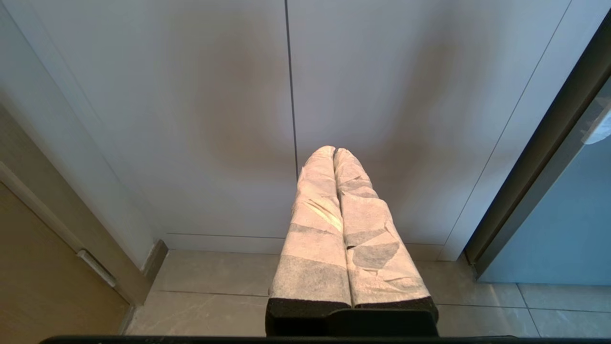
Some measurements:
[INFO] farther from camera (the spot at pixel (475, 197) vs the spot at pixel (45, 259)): The spot at pixel (475, 197).
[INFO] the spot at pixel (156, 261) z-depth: 42 in.
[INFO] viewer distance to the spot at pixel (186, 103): 26 in.
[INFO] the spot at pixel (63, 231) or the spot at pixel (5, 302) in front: The spot at pixel (5, 302).
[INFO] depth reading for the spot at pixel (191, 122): 28 in.
